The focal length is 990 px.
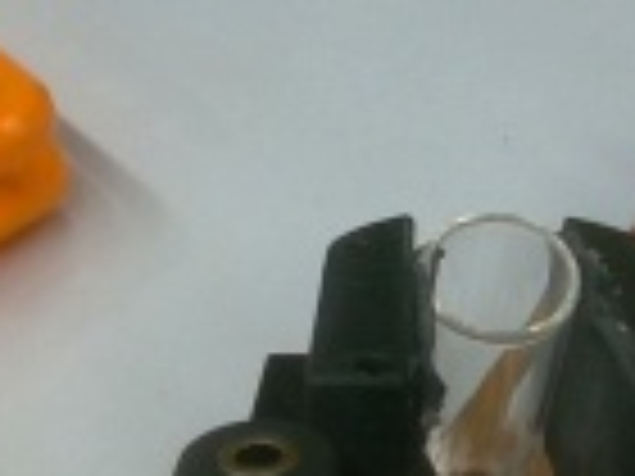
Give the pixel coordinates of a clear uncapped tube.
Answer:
[496,274]

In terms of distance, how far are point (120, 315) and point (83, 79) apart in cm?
10.7

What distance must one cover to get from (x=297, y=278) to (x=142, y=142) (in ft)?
0.254

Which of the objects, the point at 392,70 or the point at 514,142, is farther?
the point at 392,70

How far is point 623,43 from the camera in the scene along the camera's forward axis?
349 mm

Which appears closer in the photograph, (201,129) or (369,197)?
(369,197)

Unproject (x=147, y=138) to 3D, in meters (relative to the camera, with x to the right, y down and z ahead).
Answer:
(-0.054, -0.032, 0.324)

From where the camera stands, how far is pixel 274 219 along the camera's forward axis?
29.7cm

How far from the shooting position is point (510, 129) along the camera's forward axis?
12.60 inches

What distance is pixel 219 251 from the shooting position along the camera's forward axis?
0.290m

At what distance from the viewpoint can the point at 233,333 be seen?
0.269 metres

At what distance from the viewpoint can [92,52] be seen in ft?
1.169

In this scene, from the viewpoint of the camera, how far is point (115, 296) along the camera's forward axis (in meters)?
0.280

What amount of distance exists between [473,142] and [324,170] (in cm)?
4.9

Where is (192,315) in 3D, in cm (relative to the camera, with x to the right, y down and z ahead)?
(-3.4, 2.1, 27.4)

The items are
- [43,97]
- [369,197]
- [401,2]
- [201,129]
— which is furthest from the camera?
[401,2]

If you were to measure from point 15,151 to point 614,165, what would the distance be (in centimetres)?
17.8

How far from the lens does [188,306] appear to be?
276 millimetres
